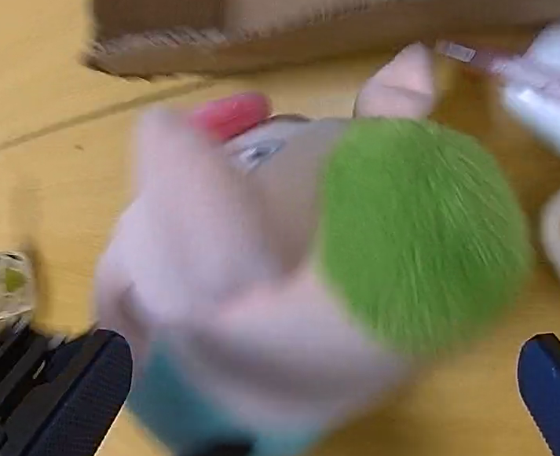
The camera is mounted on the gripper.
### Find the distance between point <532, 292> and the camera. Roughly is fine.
Around 16 cm.

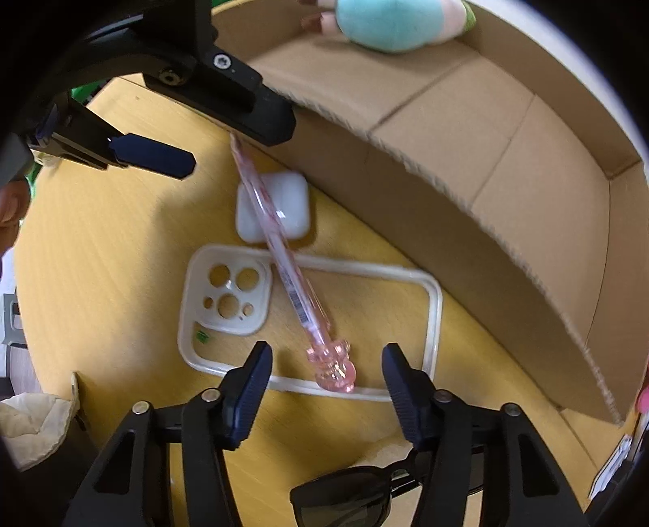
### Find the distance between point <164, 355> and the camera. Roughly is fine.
Around 13 cm.

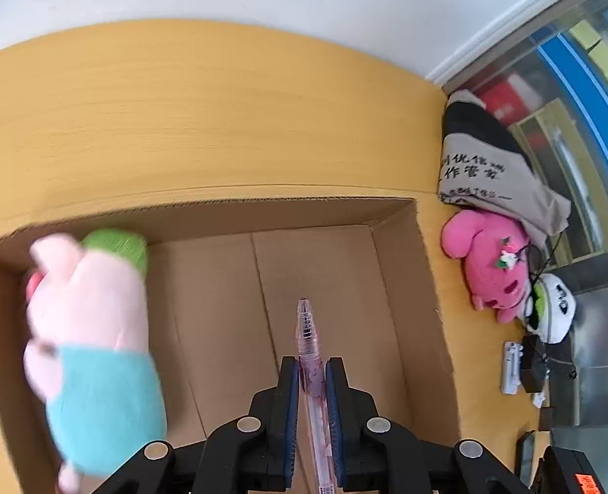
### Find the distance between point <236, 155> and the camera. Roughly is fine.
Around 37 cm.

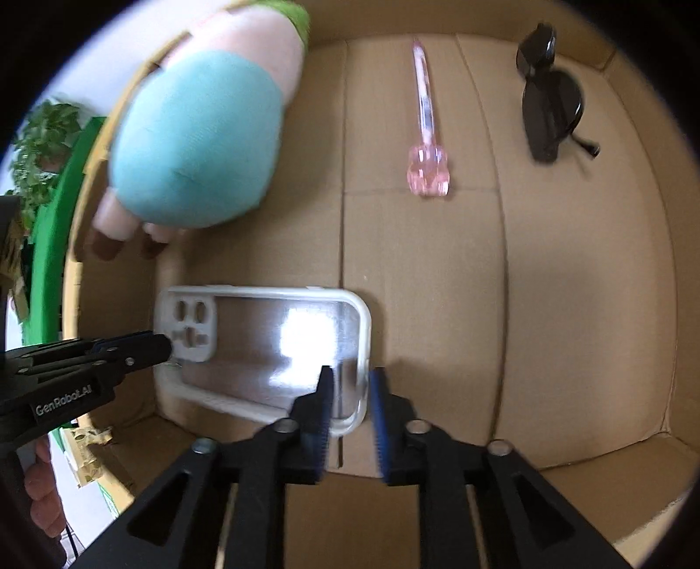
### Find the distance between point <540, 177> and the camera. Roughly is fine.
Around 11 cm.

